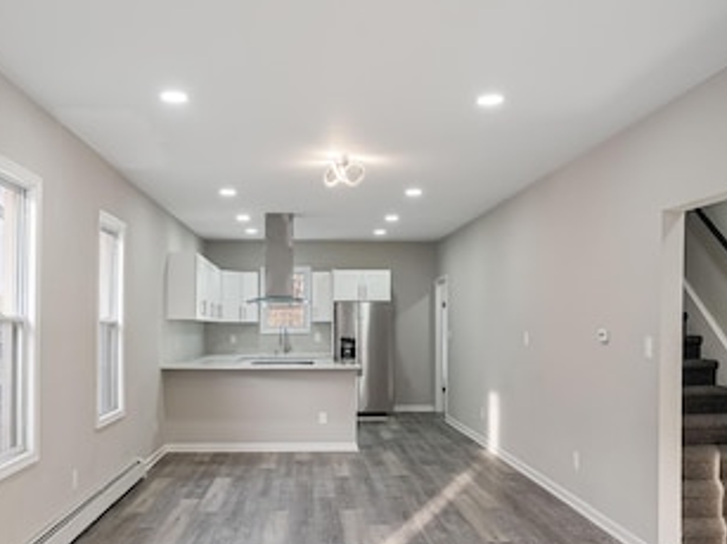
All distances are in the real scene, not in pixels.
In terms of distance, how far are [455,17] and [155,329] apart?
15.6 feet

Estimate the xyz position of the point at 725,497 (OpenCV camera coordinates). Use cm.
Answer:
(220, 140, 394)

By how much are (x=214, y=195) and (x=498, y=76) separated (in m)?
3.51

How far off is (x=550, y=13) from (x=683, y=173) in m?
1.42

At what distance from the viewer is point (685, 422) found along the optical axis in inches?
166

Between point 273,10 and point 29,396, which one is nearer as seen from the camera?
point 273,10

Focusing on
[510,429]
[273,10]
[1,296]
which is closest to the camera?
[273,10]

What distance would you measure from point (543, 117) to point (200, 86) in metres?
2.00

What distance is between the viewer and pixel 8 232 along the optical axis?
340 centimetres

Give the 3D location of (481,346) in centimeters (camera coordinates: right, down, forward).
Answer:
(132, 88, 731)

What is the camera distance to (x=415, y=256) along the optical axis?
32.2 ft

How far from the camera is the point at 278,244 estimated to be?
706 cm

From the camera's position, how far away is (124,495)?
481cm

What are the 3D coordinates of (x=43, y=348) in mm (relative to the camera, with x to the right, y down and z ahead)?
(-1842, 451, 3550)

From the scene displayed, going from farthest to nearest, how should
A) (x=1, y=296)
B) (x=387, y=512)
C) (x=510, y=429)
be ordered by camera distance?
1. (x=510, y=429)
2. (x=387, y=512)
3. (x=1, y=296)

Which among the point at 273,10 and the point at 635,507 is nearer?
the point at 273,10

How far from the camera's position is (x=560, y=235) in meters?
5.23

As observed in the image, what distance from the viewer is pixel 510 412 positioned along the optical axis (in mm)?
6260

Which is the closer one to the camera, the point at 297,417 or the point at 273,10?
the point at 273,10

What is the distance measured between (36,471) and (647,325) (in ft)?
11.8

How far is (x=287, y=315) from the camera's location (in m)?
8.42

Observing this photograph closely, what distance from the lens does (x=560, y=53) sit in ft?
9.99

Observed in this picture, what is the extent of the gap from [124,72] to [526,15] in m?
1.86
